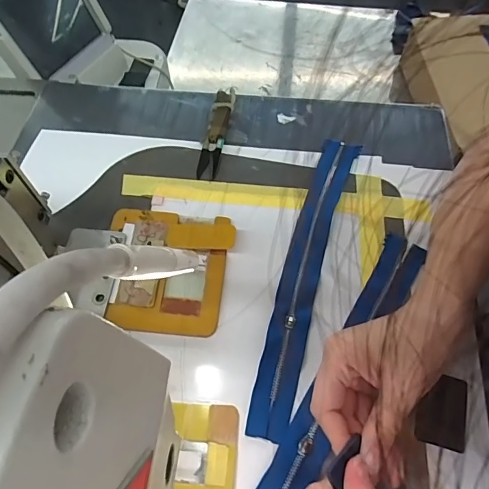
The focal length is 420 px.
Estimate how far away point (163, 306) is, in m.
0.353
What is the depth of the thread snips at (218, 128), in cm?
44.0
